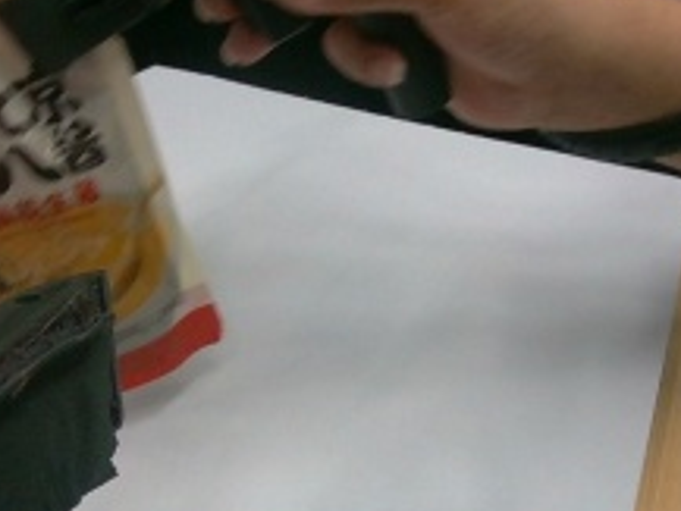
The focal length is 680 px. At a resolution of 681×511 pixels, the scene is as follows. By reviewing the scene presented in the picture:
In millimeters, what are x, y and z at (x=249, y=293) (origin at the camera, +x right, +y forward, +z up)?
(-50, 378, -21)

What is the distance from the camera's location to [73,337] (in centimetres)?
8.1

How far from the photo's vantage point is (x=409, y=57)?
247 mm

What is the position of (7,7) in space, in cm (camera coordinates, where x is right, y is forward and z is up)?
(-9.5, 20.1, 7.1)

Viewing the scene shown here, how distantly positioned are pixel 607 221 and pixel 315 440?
27.1 centimetres

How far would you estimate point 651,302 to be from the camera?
38.0 cm

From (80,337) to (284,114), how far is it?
52.4cm

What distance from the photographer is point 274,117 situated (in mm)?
584

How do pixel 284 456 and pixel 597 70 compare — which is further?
pixel 284 456

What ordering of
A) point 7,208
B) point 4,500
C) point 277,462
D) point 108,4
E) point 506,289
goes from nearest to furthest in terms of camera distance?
point 4,500 < point 108,4 < point 7,208 < point 277,462 < point 506,289

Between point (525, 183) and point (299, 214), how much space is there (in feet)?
0.560

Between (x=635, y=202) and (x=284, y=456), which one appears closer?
(x=284, y=456)

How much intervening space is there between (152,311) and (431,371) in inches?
5.42

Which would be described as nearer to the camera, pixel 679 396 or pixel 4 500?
pixel 4 500

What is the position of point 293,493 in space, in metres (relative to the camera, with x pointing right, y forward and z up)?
(-0.018, 0.266, -0.094)

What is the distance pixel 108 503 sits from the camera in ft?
0.857

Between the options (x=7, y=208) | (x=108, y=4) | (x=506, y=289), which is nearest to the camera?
(x=108, y=4)

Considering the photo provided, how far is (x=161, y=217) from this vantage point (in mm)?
252

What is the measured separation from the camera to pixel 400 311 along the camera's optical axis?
0.367m

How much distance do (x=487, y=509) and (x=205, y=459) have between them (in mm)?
116

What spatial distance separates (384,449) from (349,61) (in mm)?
158

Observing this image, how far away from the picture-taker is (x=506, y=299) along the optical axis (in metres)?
0.378

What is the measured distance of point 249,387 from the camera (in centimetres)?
31.6
